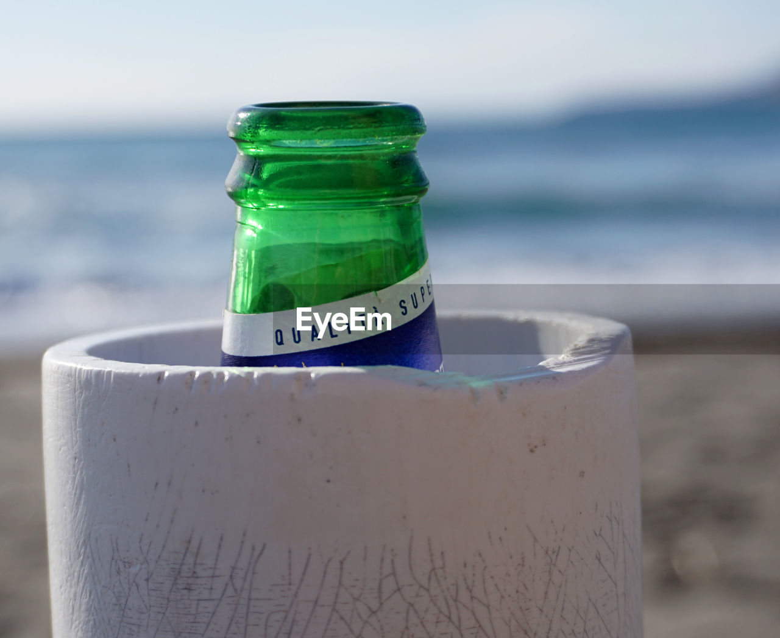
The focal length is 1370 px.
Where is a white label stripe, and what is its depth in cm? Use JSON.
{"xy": [300, 340], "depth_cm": 18.6}
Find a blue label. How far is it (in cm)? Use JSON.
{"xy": [365, 350], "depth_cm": 18.6}
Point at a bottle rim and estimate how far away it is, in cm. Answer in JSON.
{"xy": [326, 122], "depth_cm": 18.2}
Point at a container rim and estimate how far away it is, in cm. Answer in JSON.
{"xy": [557, 367], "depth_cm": 17.6}
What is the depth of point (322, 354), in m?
0.186
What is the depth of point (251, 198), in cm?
18.9
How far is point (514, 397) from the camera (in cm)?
16.7
